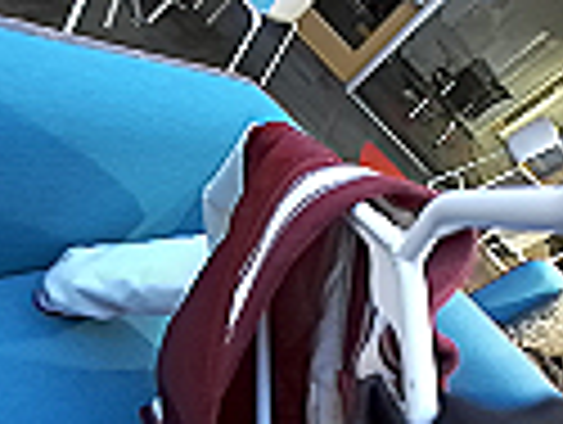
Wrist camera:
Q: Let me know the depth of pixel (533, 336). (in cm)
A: About 134.5 centimetres.
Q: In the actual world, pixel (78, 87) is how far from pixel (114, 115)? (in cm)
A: About 5.3 centimetres.
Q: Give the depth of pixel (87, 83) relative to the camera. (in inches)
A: About 18.5 inches.
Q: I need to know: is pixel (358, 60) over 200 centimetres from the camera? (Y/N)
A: Y.
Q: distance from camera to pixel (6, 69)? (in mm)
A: About 410 millimetres.
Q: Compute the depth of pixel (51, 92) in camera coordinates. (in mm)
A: About 446 millimetres.
